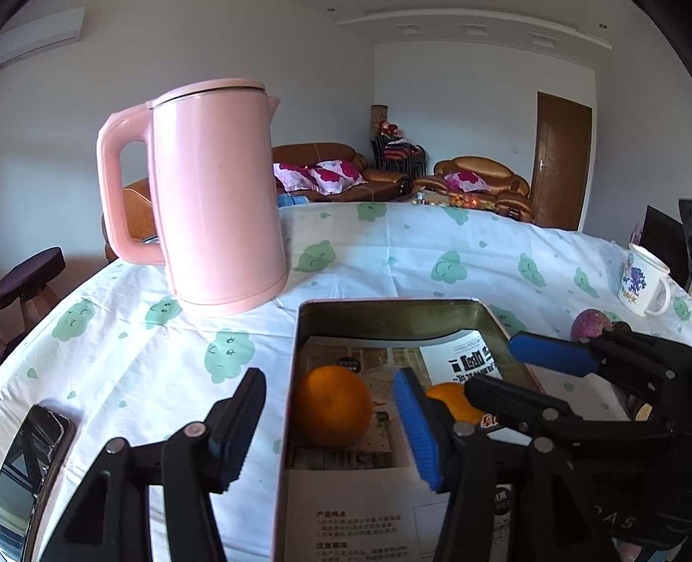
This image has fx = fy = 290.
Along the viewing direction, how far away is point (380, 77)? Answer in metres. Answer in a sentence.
The depth of point (380, 77) is 3.806 metres.
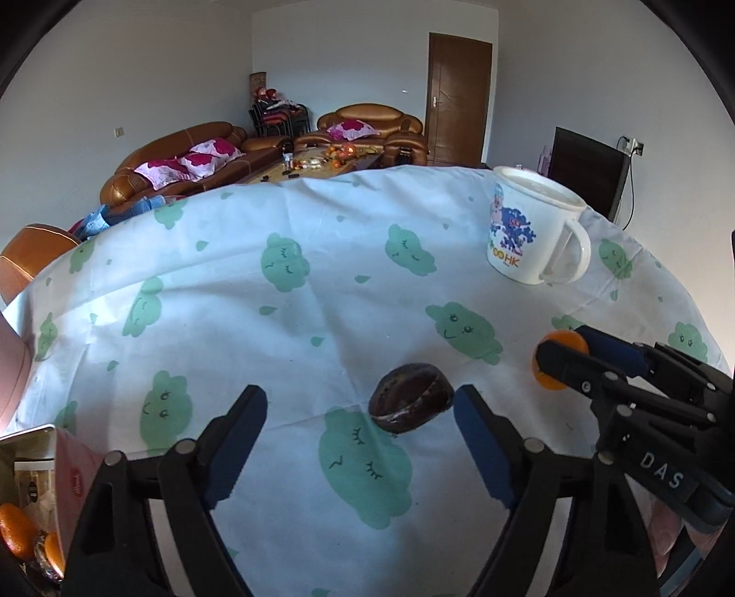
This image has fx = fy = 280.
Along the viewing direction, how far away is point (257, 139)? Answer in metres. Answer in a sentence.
The depth of point (257, 139) is 2.667 metres.
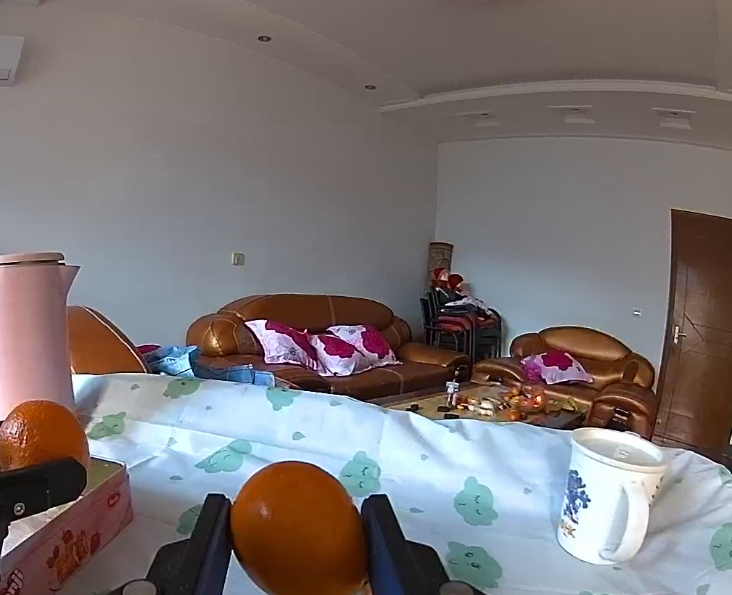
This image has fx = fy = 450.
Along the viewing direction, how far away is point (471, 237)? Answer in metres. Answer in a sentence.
The depth of point (471, 237) is 4.715 metres.
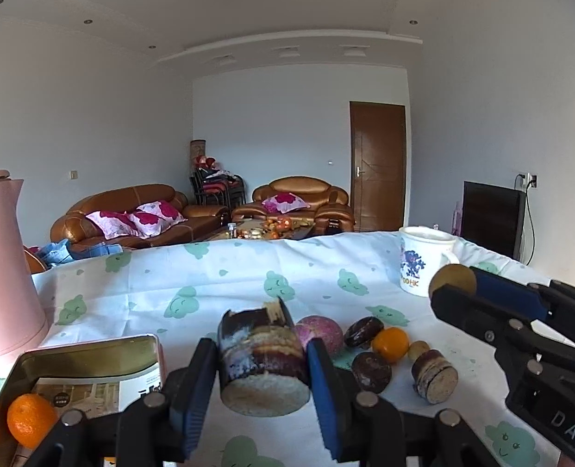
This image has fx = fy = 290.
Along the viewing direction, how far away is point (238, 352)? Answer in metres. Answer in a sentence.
The depth of point (238, 352) is 0.099 metres.
